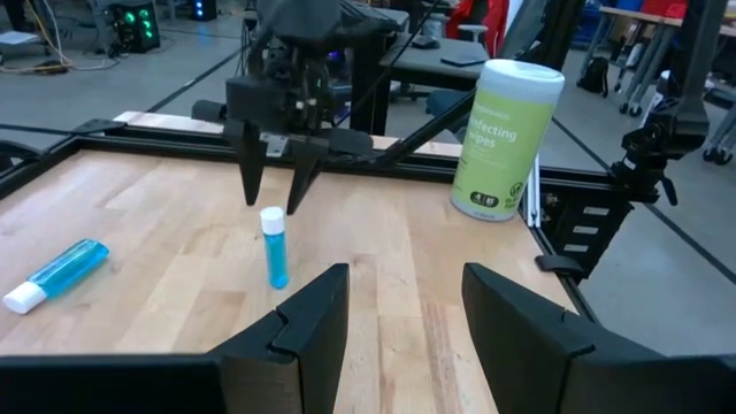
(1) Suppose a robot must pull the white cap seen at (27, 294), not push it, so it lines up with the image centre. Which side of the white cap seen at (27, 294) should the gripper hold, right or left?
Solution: right
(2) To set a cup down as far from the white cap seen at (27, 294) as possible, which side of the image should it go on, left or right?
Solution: right
